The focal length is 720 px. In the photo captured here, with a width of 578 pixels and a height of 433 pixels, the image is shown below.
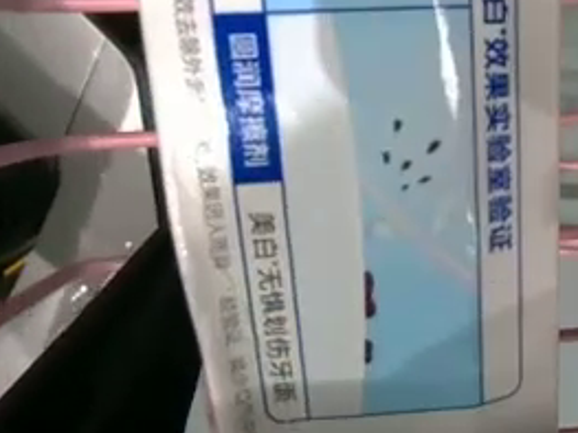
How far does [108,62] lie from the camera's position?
0.548m

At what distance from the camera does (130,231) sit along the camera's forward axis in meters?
0.590

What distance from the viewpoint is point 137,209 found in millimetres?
584

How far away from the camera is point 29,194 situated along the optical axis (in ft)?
1.911

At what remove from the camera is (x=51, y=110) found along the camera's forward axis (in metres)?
0.566

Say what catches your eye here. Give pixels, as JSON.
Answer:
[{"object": "long white-and-blue carton", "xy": [330, 187]}]

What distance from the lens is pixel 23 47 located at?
1.826ft
